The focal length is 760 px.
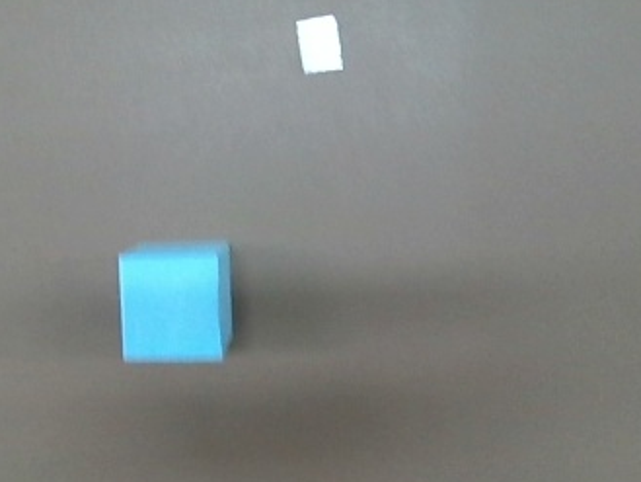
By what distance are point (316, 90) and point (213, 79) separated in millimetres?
64

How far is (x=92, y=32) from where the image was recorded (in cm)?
45.9

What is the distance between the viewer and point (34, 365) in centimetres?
48.9

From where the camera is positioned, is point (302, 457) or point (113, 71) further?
point (302, 457)

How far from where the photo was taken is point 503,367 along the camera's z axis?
0.50m

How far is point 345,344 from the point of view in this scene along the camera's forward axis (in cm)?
49.2

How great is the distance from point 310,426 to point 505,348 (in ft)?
0.45

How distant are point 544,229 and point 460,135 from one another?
0.08 metres

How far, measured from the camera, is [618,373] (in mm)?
500

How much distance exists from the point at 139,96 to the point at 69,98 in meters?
0.04

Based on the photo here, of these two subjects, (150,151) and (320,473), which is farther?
(320,473)

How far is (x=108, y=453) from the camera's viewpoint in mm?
500

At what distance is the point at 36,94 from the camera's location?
46.3cm

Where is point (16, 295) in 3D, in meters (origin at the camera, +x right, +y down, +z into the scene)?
(-0.201, 0.036, 0.482)

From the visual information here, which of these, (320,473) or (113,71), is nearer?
(113,71)

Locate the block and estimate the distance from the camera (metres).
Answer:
(178,305), 0.421 metres

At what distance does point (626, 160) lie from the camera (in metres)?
0.48

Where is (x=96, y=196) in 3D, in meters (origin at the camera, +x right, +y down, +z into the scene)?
(-0.144, -0.029, 0.474)
